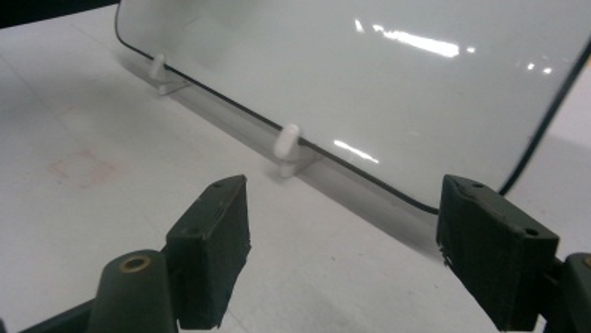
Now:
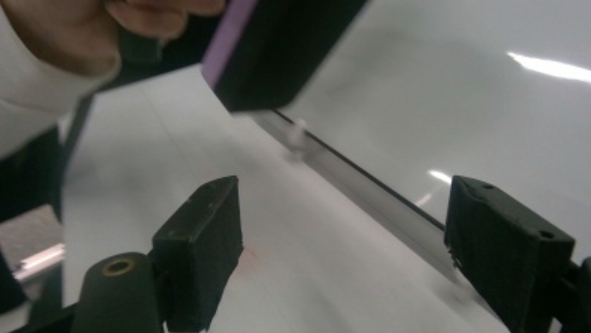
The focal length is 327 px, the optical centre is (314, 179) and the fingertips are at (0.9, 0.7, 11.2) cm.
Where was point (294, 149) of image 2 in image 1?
[155, 82]
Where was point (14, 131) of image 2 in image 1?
out of view
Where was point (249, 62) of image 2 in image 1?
out of view
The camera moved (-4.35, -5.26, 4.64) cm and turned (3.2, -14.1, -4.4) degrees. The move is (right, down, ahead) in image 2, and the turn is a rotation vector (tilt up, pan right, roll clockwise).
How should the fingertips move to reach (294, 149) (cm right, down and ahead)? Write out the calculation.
In image 1: (155, 82)
Lens distortion: small
Without the rotation = (155, 82) rotated by (-3.2, 14.1, 4.4) degrees = (253, 101)
Disparity in y = 101 - 149 = -48 px
Pixels from centre = 101 - 179 = -78 px
Depth = (focal length · move down - pixels from centre · move ahead) / disparity = (327 · (-5.26) - (-78) · 4.64) / (-48) = (-1720.02 - (-361.92)) / (-48) = -1358.1 / (-48) = 28.3 cm
Right of the camera = (x - centre x) · depth / focal length = (294 - 314) · 28.3 / 327 = -1.7 cm
Down from the camera = (y - centre y) · depth / focal length = (149 - 179) · 28.3 / 327 = -2.6 cm
Offset = (right, down, depth) - fingertips = (-1.7, -2.6, 28.3) - (0.9, 0.7, 11.2) = (-2.6, -3.3, 17.1) cm
Would the fingertips close on that exact spot? no
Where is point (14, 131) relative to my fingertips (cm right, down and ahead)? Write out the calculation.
In image 1: out of view, so can't triangulate
Estimated depth ≈ 24.0 cm
Right of the camera ≈ -22.2 cm
Down from the camera ≈ -3.6 cm
Offset = (right, down, depth) - fingertips = (-22.2, -3.6, 24.0) - (0.9, 0.7, 11.2) = (-23.1, -4.3, 12.8) cm
Would the fingertips close on that exact spot? no
